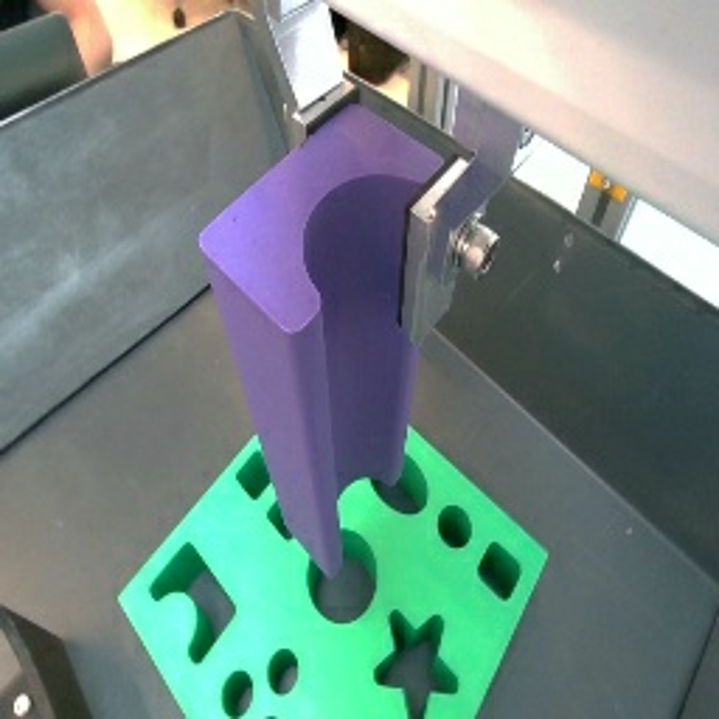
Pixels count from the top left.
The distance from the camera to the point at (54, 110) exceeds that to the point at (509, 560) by 11.4cm.
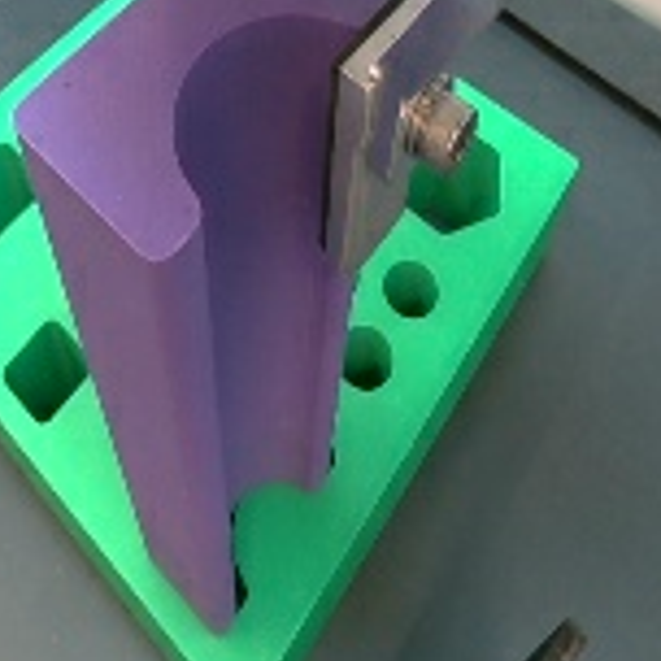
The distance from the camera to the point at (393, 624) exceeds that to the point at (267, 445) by 5.7cm.
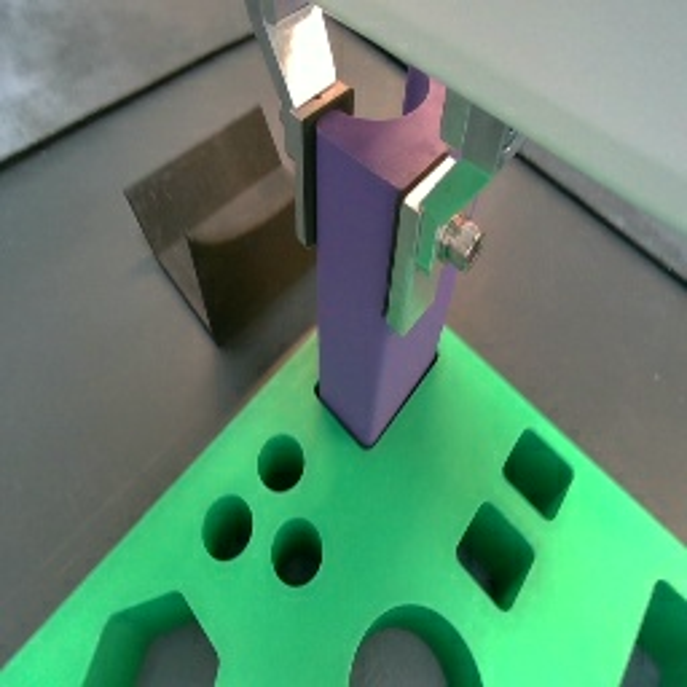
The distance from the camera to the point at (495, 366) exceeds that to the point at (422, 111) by 15.2cm.
